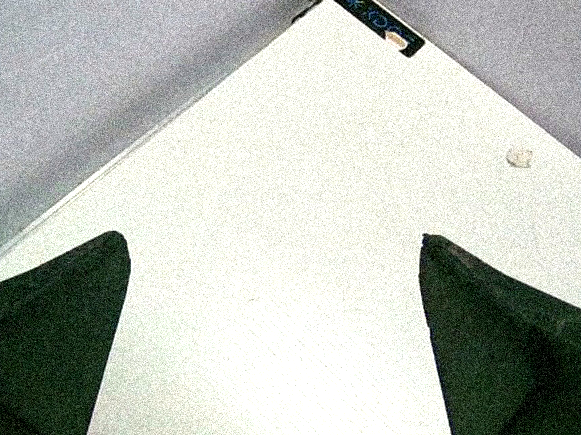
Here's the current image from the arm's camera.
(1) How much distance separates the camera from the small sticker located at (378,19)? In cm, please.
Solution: Depth: 56.8 cm.
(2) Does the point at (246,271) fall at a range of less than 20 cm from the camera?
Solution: nope
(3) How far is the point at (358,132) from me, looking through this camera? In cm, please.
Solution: About 51.0 cm from the camera.
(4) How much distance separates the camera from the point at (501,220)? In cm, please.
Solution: About 49.9 cm from the camera.
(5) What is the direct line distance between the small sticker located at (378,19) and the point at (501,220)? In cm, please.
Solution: Looks like 25.5 cm.
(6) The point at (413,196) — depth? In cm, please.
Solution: It's about 49.4 cm away.
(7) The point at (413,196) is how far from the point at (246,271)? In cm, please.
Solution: Approximately 17.3 cm.
